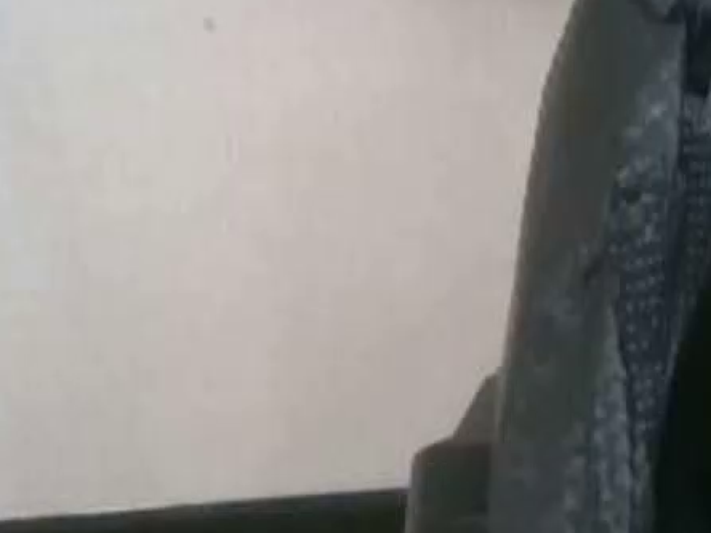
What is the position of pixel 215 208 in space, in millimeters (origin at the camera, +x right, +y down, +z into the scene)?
(-82, -25, 496)

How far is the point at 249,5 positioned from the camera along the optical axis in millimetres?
440

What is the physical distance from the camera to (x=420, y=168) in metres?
0.48

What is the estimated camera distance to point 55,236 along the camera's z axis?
0.50 metres

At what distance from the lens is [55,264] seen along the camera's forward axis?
1.681ft

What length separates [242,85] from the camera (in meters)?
0.46

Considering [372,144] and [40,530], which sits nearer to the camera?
[372,144]

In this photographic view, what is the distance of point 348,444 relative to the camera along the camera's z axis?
22.77 inches

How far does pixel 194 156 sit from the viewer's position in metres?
0.48

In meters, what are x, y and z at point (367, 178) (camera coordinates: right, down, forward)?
(0.010, -0.039, 0.486)

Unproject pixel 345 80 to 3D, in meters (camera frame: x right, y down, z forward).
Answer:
(-0.003, -0.078, 0.458)

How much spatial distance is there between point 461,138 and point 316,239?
104 mm

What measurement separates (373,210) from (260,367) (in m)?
0.12

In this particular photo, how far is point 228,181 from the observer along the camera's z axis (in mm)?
487

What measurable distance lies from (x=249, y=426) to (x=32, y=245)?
164 millimetres

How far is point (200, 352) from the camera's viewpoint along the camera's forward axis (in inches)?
21.36

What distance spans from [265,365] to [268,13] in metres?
0.19

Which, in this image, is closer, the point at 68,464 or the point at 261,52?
the point at 261,52

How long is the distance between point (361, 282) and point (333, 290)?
1.8cm

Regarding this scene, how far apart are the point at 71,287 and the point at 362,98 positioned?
0.21 m

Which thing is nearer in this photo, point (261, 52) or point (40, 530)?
point (261, 52)
